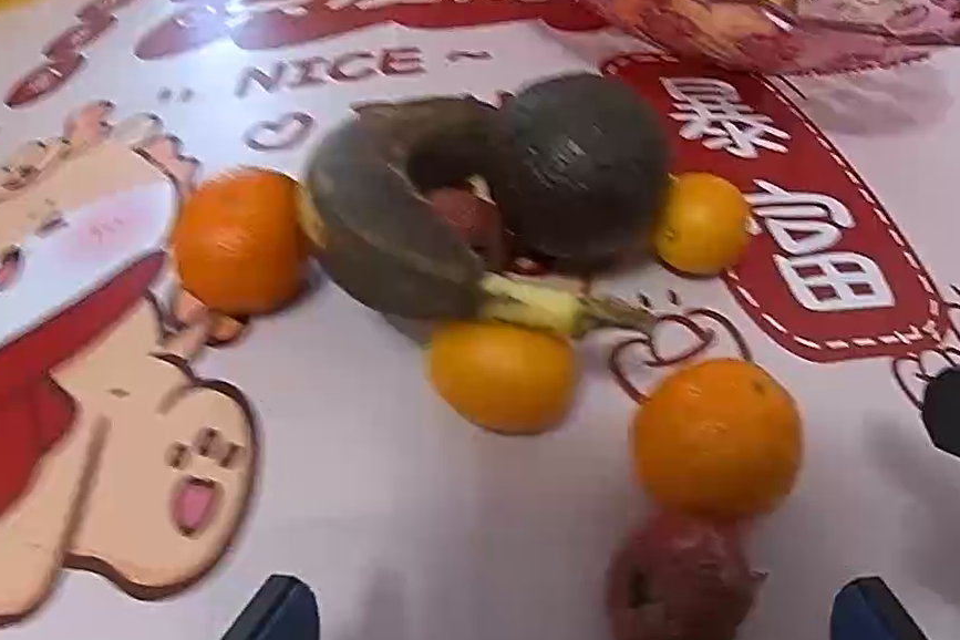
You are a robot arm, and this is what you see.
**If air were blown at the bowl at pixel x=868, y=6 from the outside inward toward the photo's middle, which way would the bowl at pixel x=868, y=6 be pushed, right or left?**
left

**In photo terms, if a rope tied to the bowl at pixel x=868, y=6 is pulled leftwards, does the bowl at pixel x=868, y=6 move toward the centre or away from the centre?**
toward the centre

